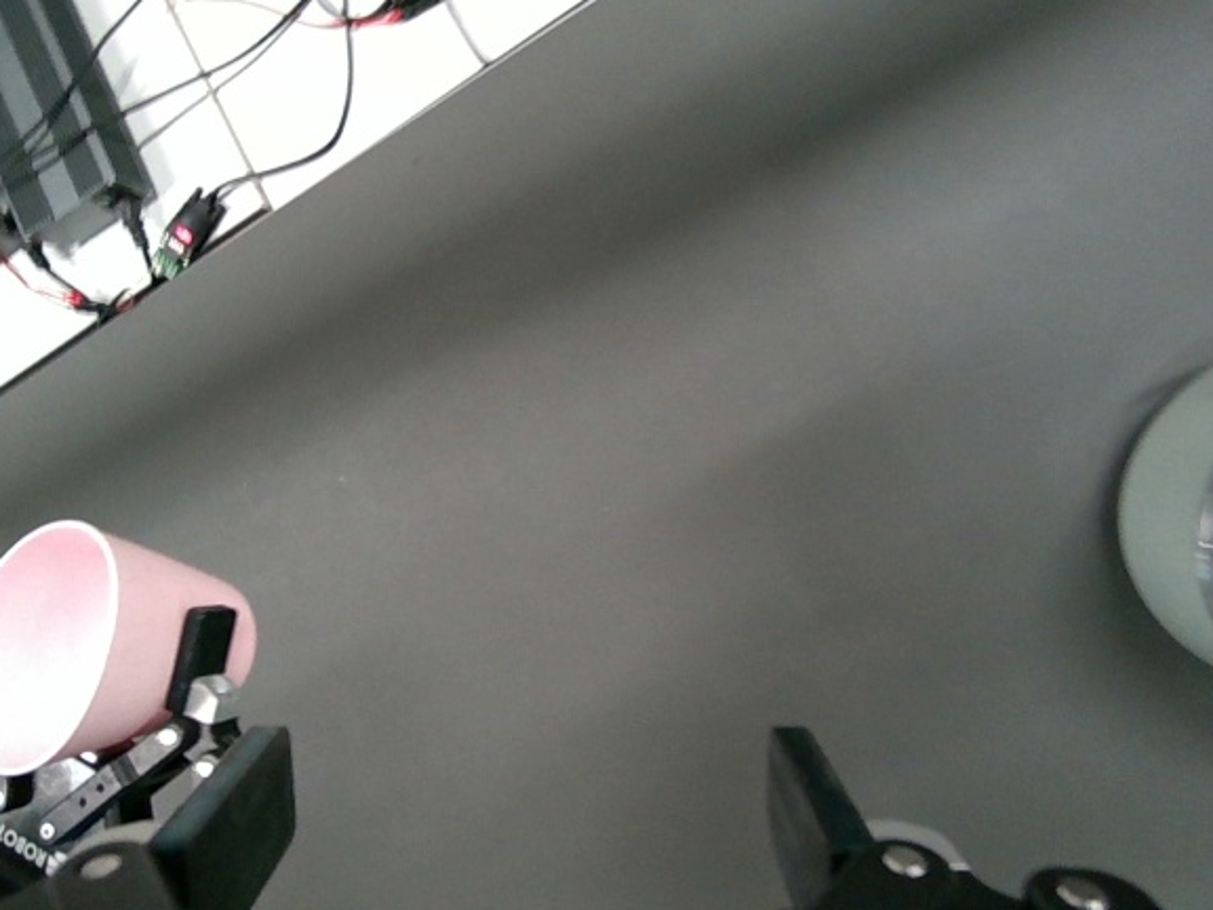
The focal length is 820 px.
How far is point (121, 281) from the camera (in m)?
0.79
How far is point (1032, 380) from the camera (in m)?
0.60
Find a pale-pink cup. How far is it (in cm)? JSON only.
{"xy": [64, 654], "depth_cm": 27.0}
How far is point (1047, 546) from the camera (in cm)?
61.2
